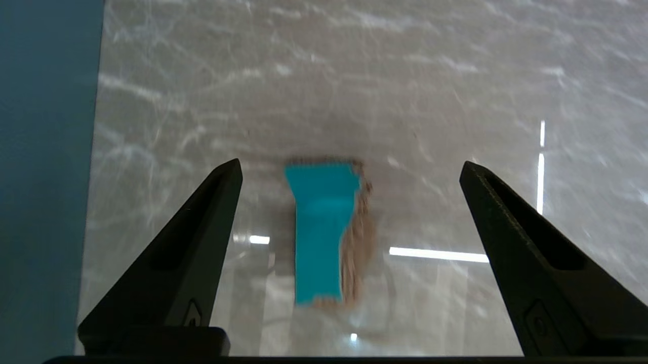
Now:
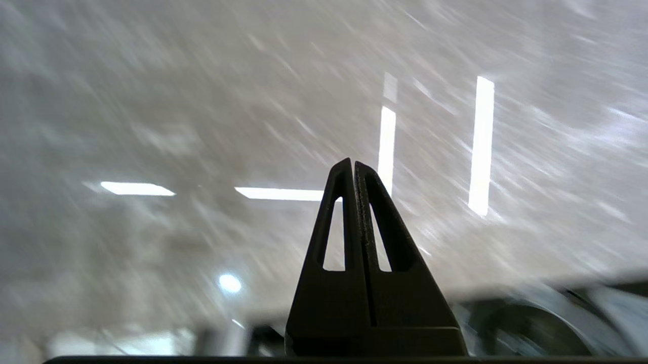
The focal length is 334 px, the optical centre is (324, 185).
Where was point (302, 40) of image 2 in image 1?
[443, 135]
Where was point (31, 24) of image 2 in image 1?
[157, 161]
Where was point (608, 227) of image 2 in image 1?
out of view
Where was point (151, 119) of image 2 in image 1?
[261, 251]
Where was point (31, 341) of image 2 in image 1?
out of view
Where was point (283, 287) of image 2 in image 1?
out of view
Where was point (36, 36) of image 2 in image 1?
[159, 173]
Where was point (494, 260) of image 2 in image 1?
out of view
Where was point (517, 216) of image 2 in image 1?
out of view
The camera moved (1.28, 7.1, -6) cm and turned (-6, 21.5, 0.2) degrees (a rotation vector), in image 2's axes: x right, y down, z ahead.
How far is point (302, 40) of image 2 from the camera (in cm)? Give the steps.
Match in image 1: (443, 135)
Lens distortion: small
With the camera's turn undone = (443, 135) rotated by (6, -21.5, -0.2) degrees = (314, 102)
Parallax in y = 102 − 40 = 62 px
Pixels from centre = 102 − 185 = -83 px
Depth = (focal length × move down − pixels from centre × move ahead) / parallax = (334 × 7.1 − (-83) × (-6)) / 62 = (2371.4 − 498) / 62 = 1873.4 / 62 = 30.2 cm
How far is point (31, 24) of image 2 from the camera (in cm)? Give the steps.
Match in image 1: (157, 161)
Lens distortion: small
With the camera's turn undone = (157, 161) rotated by (6, -21.5, -0.2) degrees = (-53, 112)
Parallax in y = 112 − 24 = 88 px
Pixels from centre = 112 − 185 = -73 px
Depth = (focal length × move down − pixels from centre × move ahead) / parallax = (334 × 7.1 − (-73) × (-6)) / 88 = (2371.4 − 438) / 88 = 1933.4 / 88 = 22.0 cm
